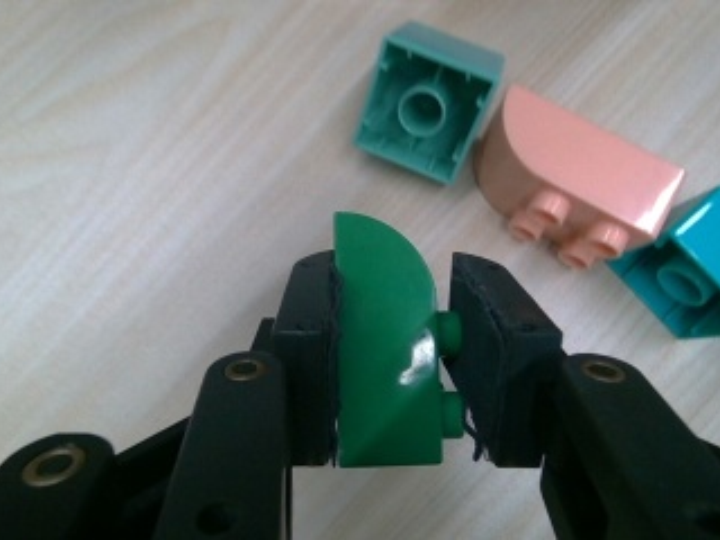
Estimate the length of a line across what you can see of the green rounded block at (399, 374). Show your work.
Real size ≈ 4.7 cm
Edge pixels: (398, 232), (400, 463)
Size in the image = √((400 − 398)² + (463 − 232)²) = 231 px
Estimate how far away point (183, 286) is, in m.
0.145
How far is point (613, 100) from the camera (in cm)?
15.4
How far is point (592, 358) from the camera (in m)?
0.075
